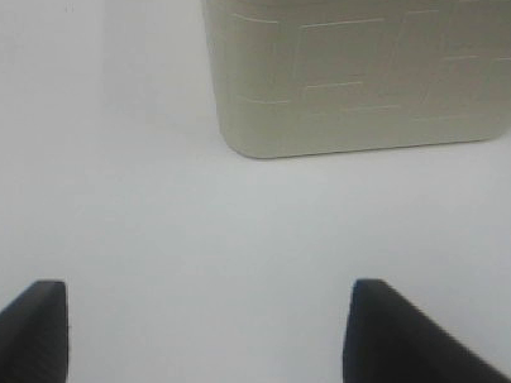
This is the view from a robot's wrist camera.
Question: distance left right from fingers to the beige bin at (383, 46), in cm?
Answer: 11.0 cm to the right

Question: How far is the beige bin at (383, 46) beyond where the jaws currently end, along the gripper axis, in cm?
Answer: Approximately 27.2 cm

